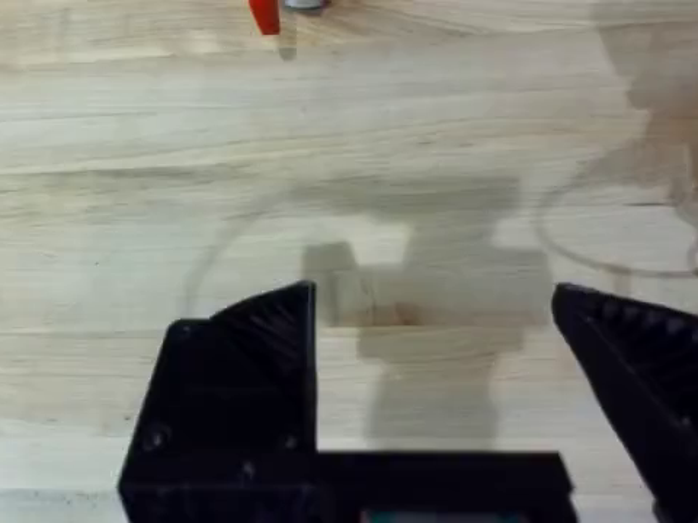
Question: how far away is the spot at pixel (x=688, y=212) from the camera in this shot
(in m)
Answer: 0.427 metres

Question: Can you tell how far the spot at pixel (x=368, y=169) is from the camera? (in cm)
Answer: 43.5 centimetres

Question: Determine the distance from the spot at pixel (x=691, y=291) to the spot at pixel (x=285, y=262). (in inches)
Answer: 12.5 inches

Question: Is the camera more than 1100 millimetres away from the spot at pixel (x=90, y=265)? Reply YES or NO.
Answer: NO

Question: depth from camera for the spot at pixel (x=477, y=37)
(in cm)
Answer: 43.3 centimetres

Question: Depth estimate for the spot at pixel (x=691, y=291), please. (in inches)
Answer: 16.8 inches

